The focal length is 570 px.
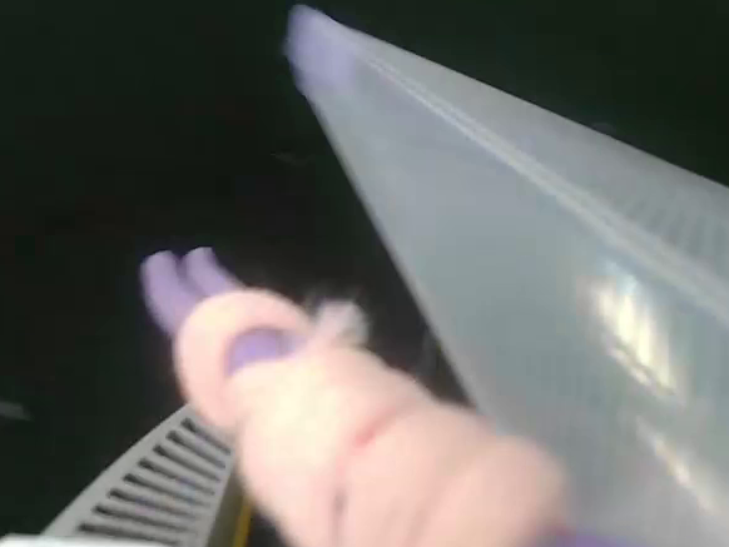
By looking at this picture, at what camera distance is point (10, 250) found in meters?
0.23

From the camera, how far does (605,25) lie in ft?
1.00

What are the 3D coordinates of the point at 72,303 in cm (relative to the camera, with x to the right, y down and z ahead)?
(-11.2, 1.2, 21.5)

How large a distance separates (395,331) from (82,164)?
16.2 centimetres

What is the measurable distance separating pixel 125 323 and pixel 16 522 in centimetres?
7.2

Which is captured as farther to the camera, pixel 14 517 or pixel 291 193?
pixel 291 193

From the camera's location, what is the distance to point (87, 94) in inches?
10.95

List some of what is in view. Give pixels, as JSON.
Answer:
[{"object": "blurred pale pink tag", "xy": [340, 322]}, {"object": "pouch", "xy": [556, 252]}]

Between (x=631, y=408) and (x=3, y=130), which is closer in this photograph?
(x=631, y=408)

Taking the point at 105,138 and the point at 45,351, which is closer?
the point at 45,351

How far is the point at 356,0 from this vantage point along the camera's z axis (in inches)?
12.52

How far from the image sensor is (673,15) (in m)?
0.31

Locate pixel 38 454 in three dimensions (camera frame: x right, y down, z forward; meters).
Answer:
(-0.106, 0.059, 0.182)

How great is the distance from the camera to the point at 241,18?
0.31 meters

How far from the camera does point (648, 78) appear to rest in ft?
0.93

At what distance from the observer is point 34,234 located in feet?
0.76

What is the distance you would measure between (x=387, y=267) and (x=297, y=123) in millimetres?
91
